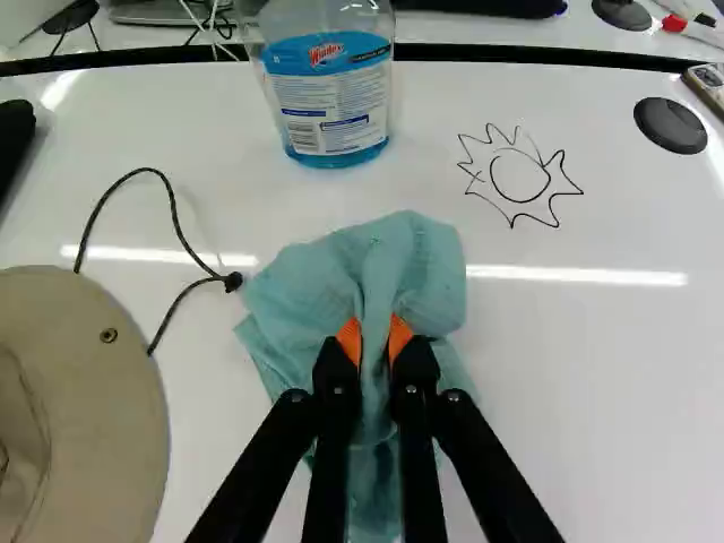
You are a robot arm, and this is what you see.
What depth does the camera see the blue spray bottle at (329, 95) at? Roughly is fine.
21 cm
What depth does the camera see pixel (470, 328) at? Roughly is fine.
23 cm
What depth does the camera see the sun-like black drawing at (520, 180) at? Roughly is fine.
28 cm
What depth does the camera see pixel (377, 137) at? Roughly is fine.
26 cm
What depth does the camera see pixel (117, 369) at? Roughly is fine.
21 cm
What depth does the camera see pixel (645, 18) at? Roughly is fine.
37 cm
